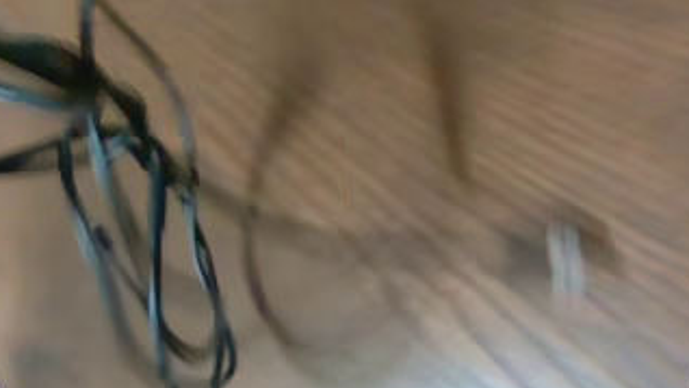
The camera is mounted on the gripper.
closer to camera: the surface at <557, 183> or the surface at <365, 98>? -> the surface at <557, 183>
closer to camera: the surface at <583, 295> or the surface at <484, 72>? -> the surface at <583, 295>
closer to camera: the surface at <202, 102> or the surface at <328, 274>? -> the surface at <328, 274>
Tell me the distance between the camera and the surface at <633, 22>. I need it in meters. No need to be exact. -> 0.30 m
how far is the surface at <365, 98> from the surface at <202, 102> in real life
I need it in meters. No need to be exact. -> 0.13 m
